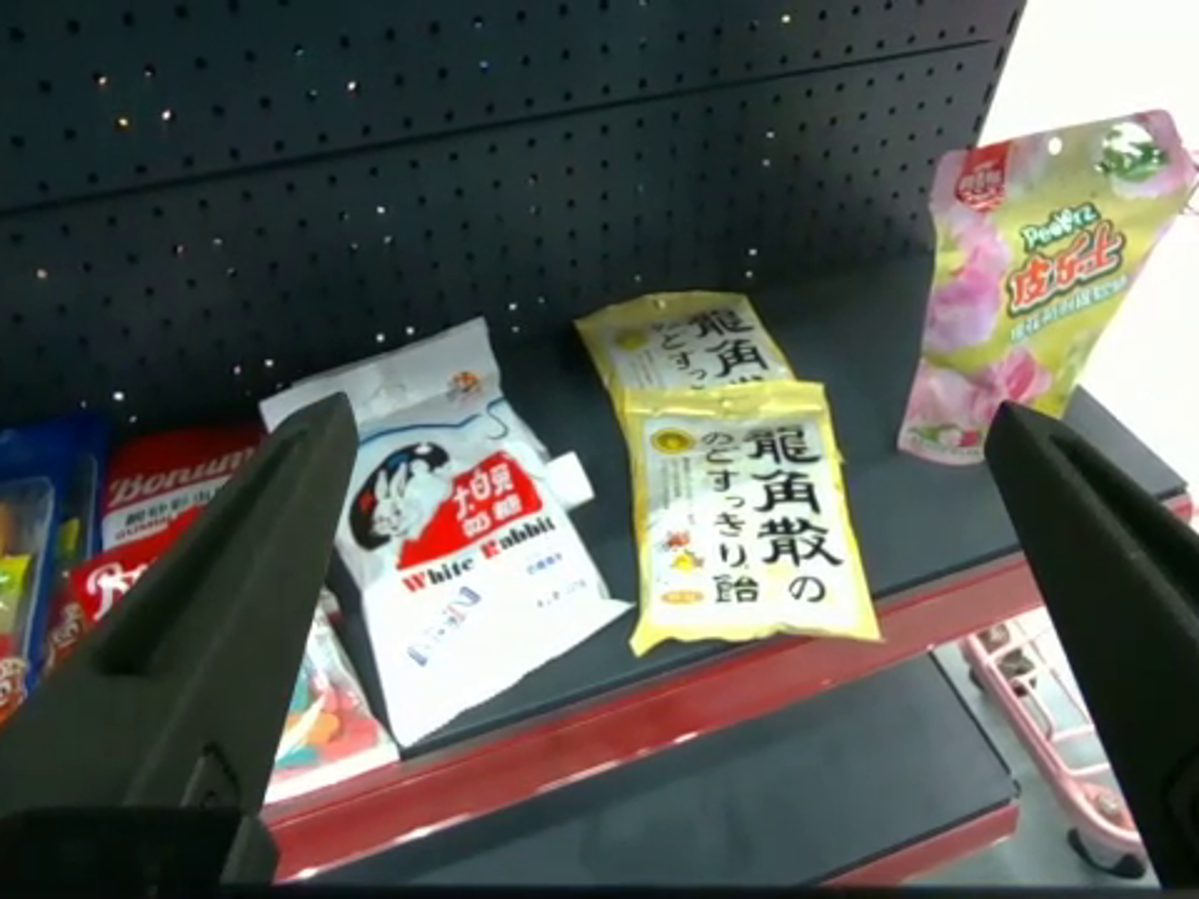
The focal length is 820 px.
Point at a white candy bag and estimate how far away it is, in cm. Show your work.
Pixel: (458, 545)
Edges: (349, 566), (546, 467)
Span in pixels = √((546 − 349)² + (566 − 467)²) = 220 px
Real span ≈ 11.9 cm
Depth = focal length × real span ÷ span in pixels = 820 × 11.9 ÷ 220 = 44.4 cm
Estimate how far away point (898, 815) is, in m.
0.75
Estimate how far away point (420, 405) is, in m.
0.49
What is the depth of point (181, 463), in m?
0.51
